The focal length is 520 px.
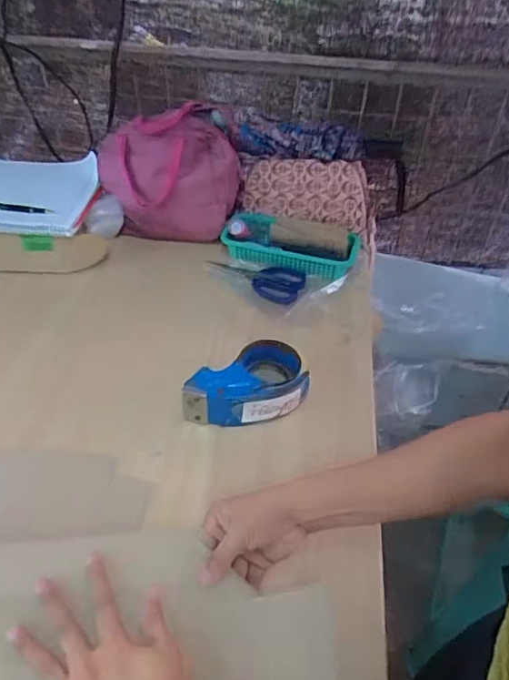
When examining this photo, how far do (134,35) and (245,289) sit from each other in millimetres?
742

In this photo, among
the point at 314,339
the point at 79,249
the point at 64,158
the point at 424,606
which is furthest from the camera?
the point at 424,606

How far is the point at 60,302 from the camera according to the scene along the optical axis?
875 millimetres

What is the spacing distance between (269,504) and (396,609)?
0.92 m

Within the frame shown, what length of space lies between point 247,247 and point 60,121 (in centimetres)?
54.3

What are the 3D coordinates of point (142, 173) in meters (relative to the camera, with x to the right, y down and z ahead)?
(-0.201, -0.298, 0.915)

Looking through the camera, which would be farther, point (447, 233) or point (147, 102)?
point (447, 233)

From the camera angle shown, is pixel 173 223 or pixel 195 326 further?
pixel 173 223

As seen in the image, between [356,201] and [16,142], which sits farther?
[16,142]

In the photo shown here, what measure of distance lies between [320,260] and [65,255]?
0.46 meters

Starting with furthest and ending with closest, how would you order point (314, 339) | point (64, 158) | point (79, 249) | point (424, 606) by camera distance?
point (424, 606)
point (64, 158)
point (79, 249)
point (314, 339)

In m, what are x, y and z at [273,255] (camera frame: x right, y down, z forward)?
(0.033, -0.150, 0.912)

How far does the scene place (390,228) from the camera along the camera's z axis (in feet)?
4.07

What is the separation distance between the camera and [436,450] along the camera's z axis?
474 mm

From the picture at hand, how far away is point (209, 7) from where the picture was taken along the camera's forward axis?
112.4cm

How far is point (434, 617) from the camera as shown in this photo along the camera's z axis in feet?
3.88

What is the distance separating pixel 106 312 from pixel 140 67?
45.3 cm

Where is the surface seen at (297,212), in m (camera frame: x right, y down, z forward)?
(0.081, -0.240, 0.968)

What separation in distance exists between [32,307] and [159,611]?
1.885 feet

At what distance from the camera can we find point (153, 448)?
2.231 ft

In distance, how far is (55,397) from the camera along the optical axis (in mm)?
738

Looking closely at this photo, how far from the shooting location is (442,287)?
106.4 centimetres

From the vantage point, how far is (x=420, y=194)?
1.21 m
